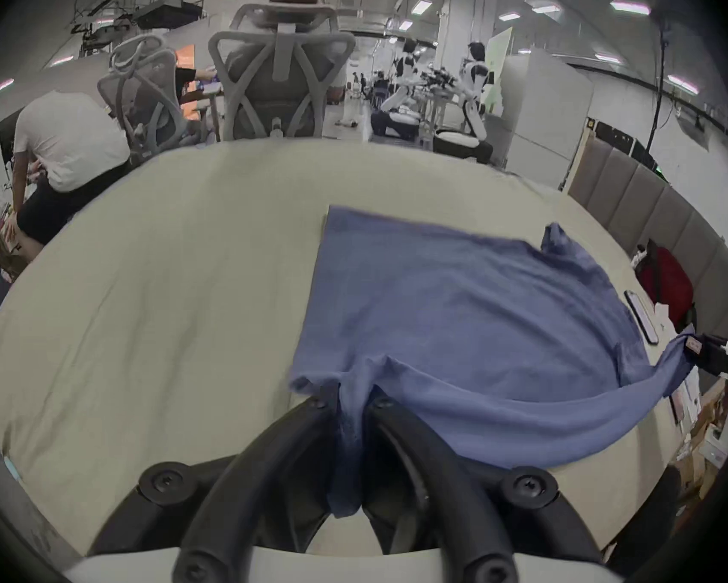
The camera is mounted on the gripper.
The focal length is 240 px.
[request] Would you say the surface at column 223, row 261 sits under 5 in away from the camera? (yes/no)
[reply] no
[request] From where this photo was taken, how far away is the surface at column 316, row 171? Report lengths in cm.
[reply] about 55.7 cm
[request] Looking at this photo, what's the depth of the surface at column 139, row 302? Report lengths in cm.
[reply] about 23.2 cm
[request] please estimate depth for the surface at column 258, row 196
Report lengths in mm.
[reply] about 440 mm
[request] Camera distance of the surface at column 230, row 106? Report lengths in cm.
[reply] about 67.9 cm
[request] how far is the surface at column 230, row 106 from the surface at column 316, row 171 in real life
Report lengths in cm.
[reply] about 60.3 cm
